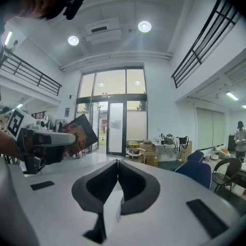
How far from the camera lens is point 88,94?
11.766 ft

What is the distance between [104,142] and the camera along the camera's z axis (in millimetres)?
3741

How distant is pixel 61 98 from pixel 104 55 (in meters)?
3.420

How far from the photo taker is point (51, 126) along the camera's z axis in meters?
2.863

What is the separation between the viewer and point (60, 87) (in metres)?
3.412

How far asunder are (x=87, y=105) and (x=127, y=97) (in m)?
2.100

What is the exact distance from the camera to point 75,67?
3.273m

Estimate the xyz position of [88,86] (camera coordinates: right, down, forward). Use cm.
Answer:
(-198.5, -213.9, 366.0)

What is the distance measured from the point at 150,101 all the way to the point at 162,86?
41.16 inches

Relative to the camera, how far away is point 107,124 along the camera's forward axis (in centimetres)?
341.7

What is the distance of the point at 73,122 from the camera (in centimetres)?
15.8

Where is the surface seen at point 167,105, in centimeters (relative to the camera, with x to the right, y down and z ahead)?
(205.1, -77.2, 301.7)

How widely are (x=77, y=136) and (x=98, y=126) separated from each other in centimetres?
392.3

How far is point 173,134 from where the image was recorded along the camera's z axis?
2888 mm

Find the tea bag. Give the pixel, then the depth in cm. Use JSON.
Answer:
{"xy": [79, 134], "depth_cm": 15.3}
